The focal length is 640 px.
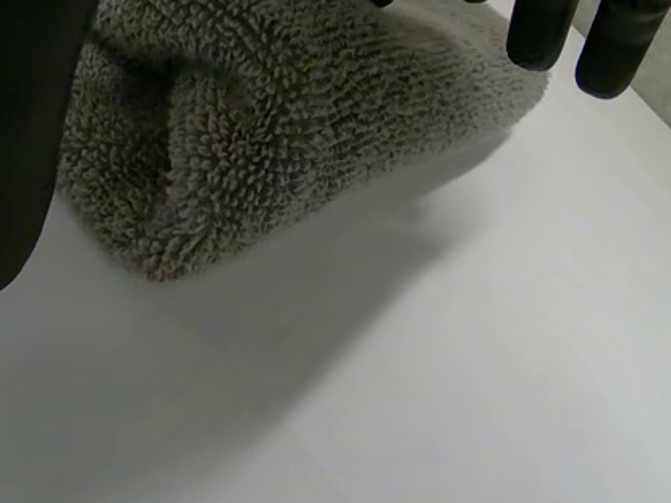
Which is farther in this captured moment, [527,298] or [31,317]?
[527,298]

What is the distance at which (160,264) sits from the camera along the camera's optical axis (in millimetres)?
144

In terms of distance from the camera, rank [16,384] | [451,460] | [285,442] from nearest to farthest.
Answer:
[16,384], [285,442], [451,460]

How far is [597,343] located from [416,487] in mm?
123

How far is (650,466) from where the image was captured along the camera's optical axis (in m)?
0.22

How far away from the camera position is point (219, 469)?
0.13 metres

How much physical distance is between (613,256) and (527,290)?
0.09 metres

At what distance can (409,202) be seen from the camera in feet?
0.74

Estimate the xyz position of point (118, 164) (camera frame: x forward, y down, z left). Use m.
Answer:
(0.146, -0.020, 0.050)

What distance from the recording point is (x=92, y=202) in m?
0.14

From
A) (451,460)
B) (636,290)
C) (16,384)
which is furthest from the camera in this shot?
(636,290)

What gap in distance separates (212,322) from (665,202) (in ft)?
1.18

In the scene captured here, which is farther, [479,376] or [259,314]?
[479,376]

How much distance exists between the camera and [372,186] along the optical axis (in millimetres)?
218

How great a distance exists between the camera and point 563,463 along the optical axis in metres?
0.19

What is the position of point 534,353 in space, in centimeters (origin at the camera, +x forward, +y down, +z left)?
(21.4, 3.4, -6.7)

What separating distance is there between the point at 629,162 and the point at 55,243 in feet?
1.25

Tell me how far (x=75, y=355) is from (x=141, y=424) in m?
0.02

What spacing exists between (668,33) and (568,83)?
0.17 metres

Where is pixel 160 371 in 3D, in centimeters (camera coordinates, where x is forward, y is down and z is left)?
(13.2, 2.4, 3.6)

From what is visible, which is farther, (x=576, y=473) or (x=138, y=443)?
(x=576, y=473)

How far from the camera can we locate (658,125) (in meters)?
0.54

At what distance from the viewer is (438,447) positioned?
0.540 feet
